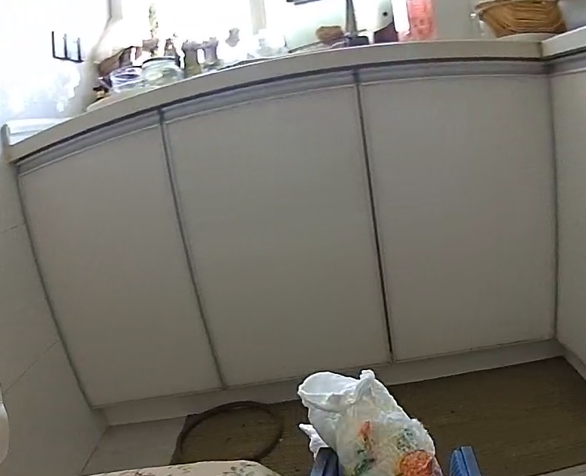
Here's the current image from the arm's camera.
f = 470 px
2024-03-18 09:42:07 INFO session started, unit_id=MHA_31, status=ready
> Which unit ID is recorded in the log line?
The recorded unit ID is MHA_31.
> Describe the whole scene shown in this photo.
The photo shows a tilted view of a row of plain pale cabinets beneath a light countertop with jars, a basket and other items on it. At the bottom, a crumpled white bag with colourful printing sits between two blue gripper tips. A brown mat covers part of the floor, and bright light washes out the top of the view.
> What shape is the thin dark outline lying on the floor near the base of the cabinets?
It is a round ring shape.
> Estimate depth: point (399, 349). Use inches.
about 39.9 inches
> From where this photo was taken, how far away is the brown floor mat at (482, 415)? Use inches.
about 34.5 inches
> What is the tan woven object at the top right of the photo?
It is a basket sitting on the countertop.
